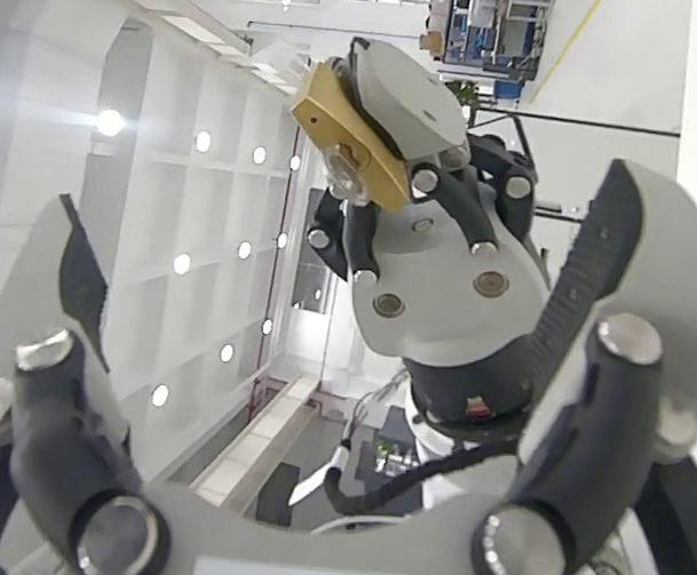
Give me the direct distance from point (672, 432) to point (117, 521). (in centimeters) Number only.
8.5
Is point (485, 58) farther from the camera than point (672, 432)?
Yes.
How distant is point (485, 58) from point (131, 377), in centimeters? Number only.
529.9
Camera distance of point (117, 521), in centimeters? Number only.
7.5
Find the difference in distance from the camera, point (131, 377) versus point (579, 368). (in centimeters) Number only.
566.5
Please tell me the depth of point (647, 426) as seen from the camera. (in centimeters) Number only.
8.8
